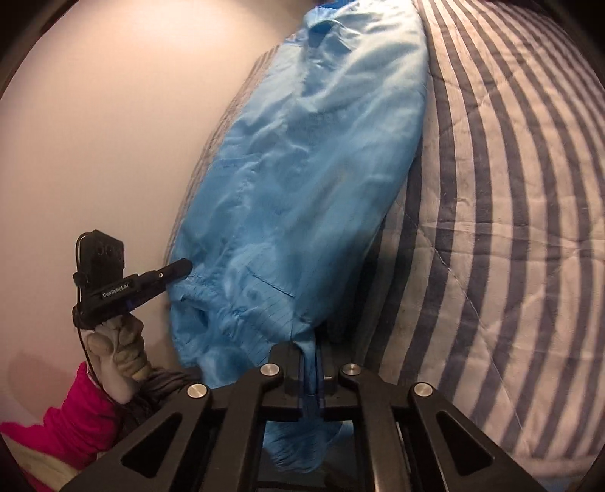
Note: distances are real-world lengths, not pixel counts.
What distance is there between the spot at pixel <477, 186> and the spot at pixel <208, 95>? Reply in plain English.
The real-world distance between the spot at pixel <477, 186> and the spot at pixel <208, 95> is approximately 0.695m.
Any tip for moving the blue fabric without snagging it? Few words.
Grip gently, lift slowly, keep it slack.
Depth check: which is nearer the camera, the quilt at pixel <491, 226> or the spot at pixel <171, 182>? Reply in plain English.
In this photo, of the quilt at pixel <491, 226> and the spot at pixel <171, 182>, the one closer to the camera is the quilt at pixel <491, 226>.
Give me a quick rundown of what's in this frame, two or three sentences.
A light-blue piece of fabric, probably a garment, lies across a striped quilted surface with its lower end between the black gripper jaws. At the left, a gloved hand is by a black device that reaches the fabric's edge. A plain pale surface fills the upper left.
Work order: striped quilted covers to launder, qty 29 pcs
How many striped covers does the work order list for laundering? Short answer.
29 pcs
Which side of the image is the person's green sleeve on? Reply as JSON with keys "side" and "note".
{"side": "left", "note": "the sleeve is bright pink, not green"}
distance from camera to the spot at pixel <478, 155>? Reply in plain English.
The image puts the spot at pixel <478, 155> at a depth of 0.099m.
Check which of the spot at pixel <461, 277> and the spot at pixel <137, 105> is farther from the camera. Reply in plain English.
Measured from the camera, the farther of the spot at pixel <461, 277> and the spot at pixel <137, 105> is the spot at pixel <137, 105>.
